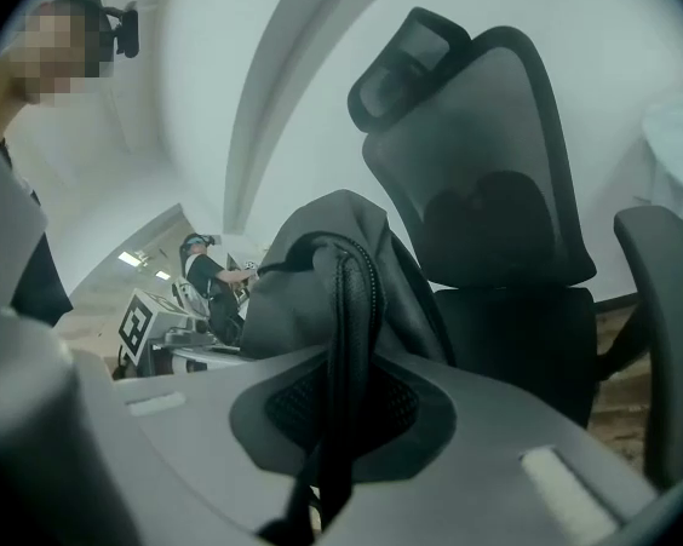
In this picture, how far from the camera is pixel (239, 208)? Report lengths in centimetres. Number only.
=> 153.5
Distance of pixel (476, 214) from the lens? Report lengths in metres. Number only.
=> 0.372
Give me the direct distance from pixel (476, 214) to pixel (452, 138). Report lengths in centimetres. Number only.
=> 19.7
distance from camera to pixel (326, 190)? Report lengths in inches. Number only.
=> 32.0
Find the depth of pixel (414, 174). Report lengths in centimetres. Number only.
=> 45.7
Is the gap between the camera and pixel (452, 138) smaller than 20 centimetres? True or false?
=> False
